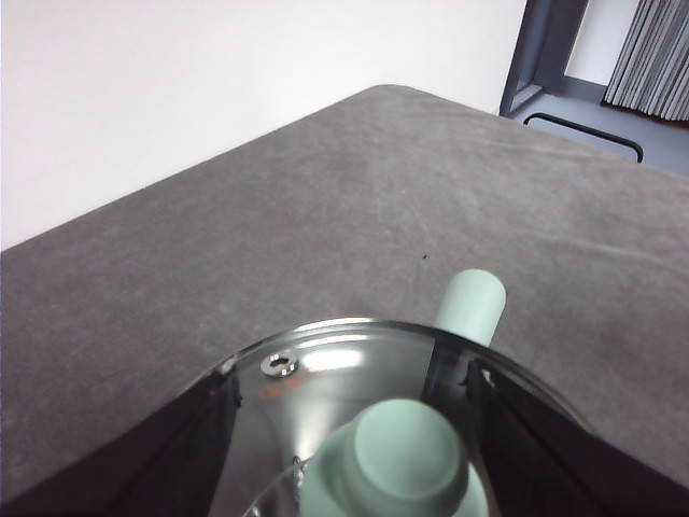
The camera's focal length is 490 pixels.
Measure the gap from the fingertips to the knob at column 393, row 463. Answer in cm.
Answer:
approximately 2cm
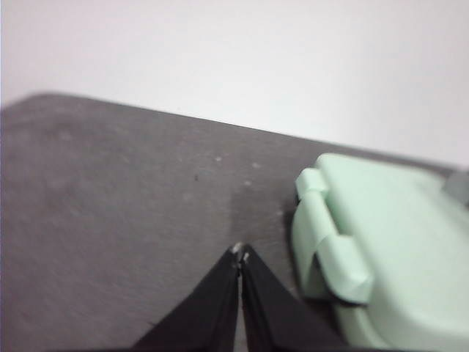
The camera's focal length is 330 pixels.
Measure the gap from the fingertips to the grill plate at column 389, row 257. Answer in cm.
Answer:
approximately 17cm
